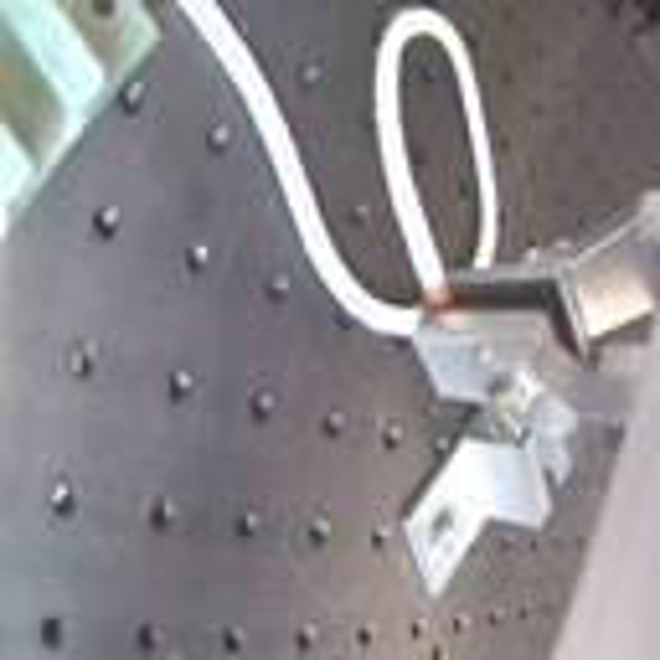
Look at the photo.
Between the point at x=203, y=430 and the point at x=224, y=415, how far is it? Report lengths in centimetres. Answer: They're about 0.7 centimetres apart.
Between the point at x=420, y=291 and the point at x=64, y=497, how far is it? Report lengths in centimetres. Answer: They're about 12.0 centimetres apart.
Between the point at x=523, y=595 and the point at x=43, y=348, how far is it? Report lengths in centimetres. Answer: They're about 20.2 centimetres apart.
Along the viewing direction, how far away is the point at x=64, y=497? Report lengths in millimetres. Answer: 117 millimetres.
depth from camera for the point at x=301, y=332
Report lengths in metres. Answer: 0.154 metres or so.
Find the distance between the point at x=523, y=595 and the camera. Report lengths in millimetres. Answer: Depth: 220 millimetres.
